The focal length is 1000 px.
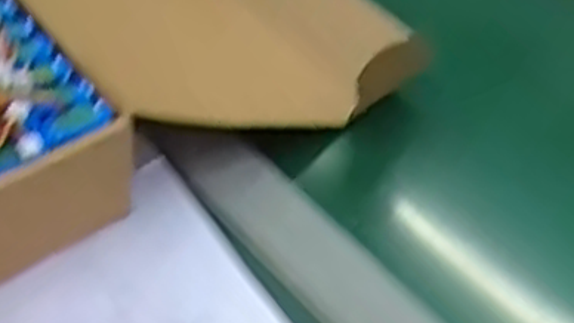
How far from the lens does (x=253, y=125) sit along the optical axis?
0.541 m

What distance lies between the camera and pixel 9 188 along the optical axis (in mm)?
428

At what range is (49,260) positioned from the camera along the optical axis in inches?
18.95

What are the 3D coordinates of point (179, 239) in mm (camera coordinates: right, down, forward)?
(-55, 40, 510)

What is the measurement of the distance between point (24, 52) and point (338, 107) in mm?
187

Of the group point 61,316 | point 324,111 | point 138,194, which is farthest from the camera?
point 324,111

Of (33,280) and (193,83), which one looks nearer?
(33,280)

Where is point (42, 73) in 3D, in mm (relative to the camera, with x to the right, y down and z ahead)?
(-118, -42, 473)

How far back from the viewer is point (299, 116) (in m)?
0.564

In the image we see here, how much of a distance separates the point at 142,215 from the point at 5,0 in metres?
0.136

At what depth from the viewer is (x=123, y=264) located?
49.2 cm

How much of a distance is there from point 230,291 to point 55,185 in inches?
4.00

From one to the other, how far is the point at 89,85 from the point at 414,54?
0.196 meters

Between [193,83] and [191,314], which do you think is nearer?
[191,314]

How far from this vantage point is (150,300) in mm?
474

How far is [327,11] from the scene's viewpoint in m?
0.645

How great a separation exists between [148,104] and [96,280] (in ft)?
0.293

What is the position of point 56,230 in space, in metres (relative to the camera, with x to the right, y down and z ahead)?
(-0.110, 0.033, 0.472)

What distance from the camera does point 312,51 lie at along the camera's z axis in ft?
1.995

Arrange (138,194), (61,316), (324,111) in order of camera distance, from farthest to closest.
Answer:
(324,111) → (138,194) → (61,316)

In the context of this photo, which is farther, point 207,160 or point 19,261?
point 207,160

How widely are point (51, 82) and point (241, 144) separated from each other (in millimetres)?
124

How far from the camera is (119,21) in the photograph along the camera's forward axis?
0.539m
